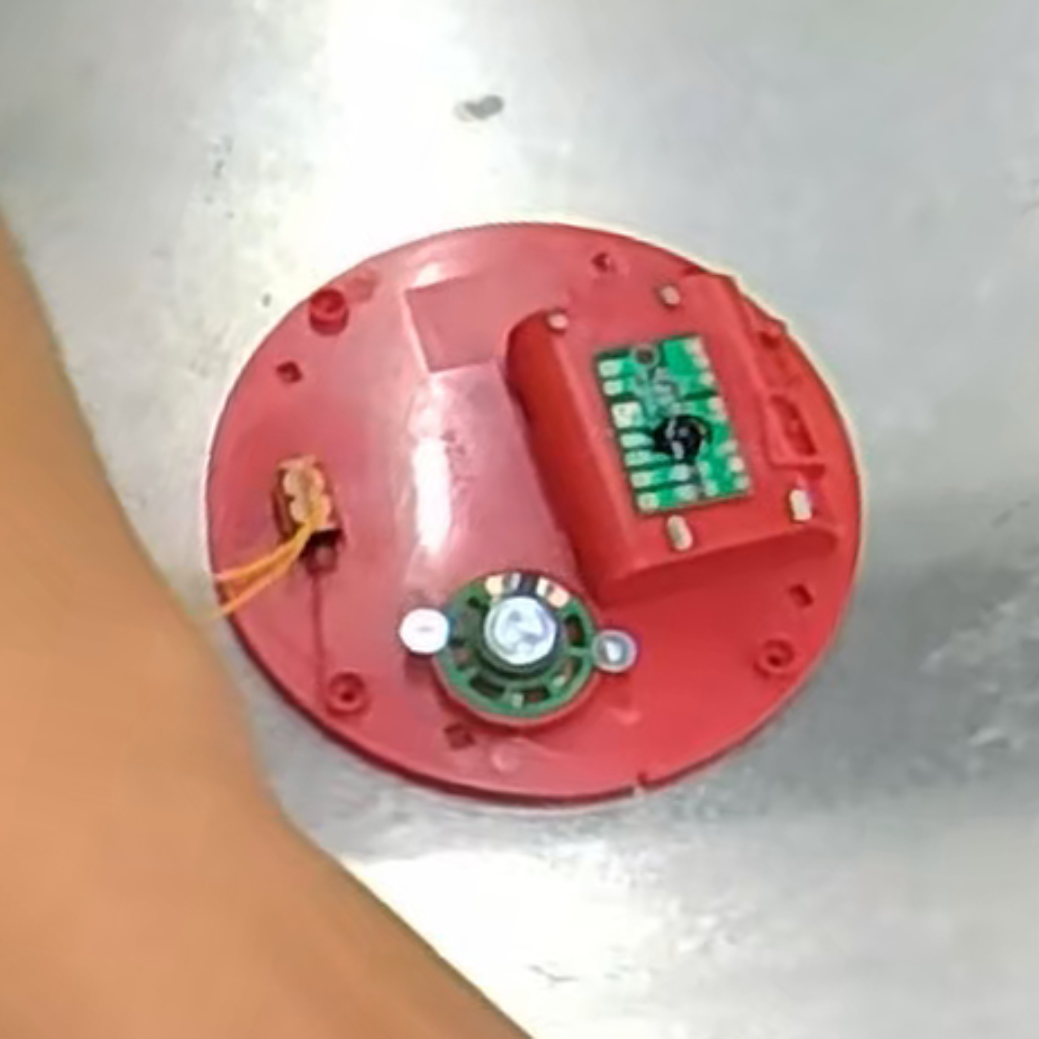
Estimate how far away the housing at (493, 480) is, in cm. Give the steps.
Opposite edges: (206, 513), (863, 513)
Real span ≈ 12.5 cm
Span in the image = 863 − 206 = 657 px
Focal length ≈ 1730 px
Depth = focal length × real span / span in the image = 1730 × 12.5 / 657 = 32.9 cm
